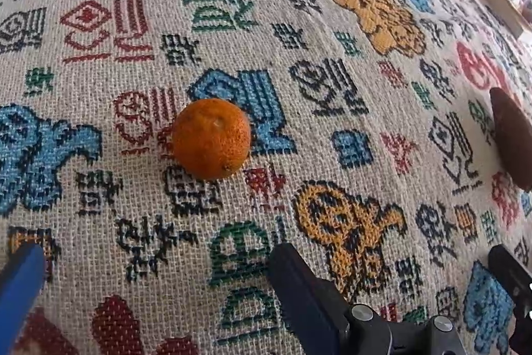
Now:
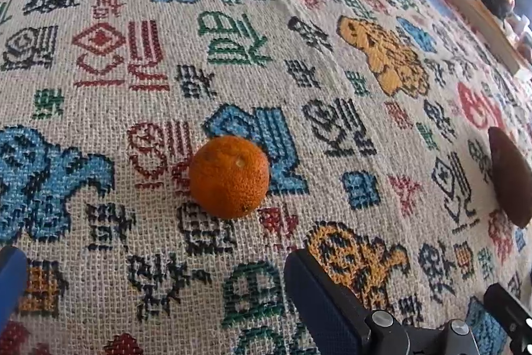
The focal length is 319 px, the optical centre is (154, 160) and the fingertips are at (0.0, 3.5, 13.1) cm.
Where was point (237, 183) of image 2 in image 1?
[215, 143]
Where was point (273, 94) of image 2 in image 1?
[259, 57]
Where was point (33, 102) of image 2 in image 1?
[25, 82]
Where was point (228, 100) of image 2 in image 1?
[212, 65]
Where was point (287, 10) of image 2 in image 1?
out of view
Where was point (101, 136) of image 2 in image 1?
[89, 108]
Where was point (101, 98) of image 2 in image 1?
[88, 72]
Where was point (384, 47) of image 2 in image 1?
[377, 7]
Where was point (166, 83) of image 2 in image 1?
[151, 53]
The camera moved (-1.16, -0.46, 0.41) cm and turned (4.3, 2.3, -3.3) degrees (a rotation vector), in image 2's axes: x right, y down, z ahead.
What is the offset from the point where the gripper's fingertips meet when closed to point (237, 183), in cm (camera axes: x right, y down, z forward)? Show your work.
Same point in image 1: (215, 143)
Lens distortion: small
Corrected for the turn = (215, 143) rotated by (-4.3, -2.3, 3.3) degrees = (202, 170)
Shift in x = 202 - 237 = -35 px
Pixels from centre = 202 - 154 = 48 px
Depth = (focal length * move right - pixels from centre * move ahead) / shift = (319 * (-1.16) - 48 * 0.41) / (-35) = (-370.04 - 19.68) / (-35) = -389.72 / (-35) = 11.1 cm
Right of the camera = (x - centre x) * depth / focal length = (237 - 154) * 11.1 / 319 = 2.9 cm
Down from the camera = (y - centre y) * depth / focal length = (183 - 160) * 11.1 / 319 = 0.8 cm
From the fingertips = (right, down, depth) - fingertips = (2.9, 0.8, 11.1) - (0.0, 3.5, 13.1) = (2.9, -2.7, -2.0) cm
Would the fingertips close on that exact spot? no
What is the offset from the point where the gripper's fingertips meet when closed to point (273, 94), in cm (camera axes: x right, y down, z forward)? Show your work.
Same point in image 1: (259, 57)
Lens distortion: large, but it mostly cancels out here
Corrected for the turn = (259, 57) rotated by (-4.3, -2.3, 3.3) degrees = (248, 90)
Shift in x = 248 - 273 = -25 px
Pixels from centre = 248 - 154 = 94 px
Depth = (focal length * move right - pixels from centre * move ahead) / shift = (319 * (-1.16) - 94 * 0.41) / (-25) = (-370.04 - 38.54) / (-25) = -408.58 / (-25) = 16.3 cm
Right of the camera ≈ 6.5 cm
Down from the camera ≈ -3.6 cm
From the fingertips = (right, down, depth) - fingertips = (6.5, -3.6, 16.3) - (0.0, 3.5, 13.1) = (6.5, -7.1, 3.2) cm
Would the fingertips close on that exact spot? no
